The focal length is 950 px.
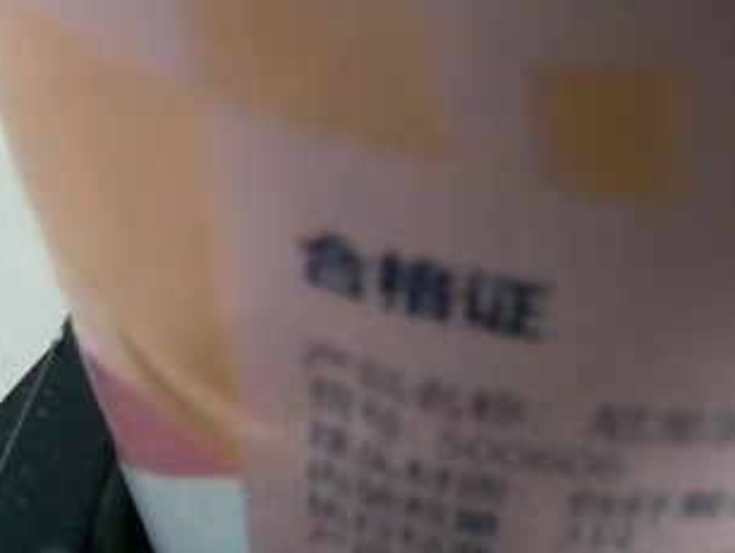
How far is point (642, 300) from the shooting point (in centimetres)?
4.5

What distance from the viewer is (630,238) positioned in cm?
4.3

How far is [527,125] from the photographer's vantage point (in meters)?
0.041

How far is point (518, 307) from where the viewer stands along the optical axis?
4.6 cm

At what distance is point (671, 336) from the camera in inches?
1.82

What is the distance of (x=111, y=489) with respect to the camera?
2.56 inches

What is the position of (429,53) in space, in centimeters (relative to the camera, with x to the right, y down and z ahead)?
(0.3, -1.0, 4.1)

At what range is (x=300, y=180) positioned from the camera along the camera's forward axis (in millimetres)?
46

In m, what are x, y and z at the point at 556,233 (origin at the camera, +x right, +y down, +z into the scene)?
(0.009, -0.002, 0.044)

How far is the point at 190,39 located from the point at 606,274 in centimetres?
2.3

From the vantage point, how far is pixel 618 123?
0.041 meters

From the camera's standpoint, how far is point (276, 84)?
0.144 ft

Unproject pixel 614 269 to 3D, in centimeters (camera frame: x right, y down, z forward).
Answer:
(1.2, 0.0, 4.4)
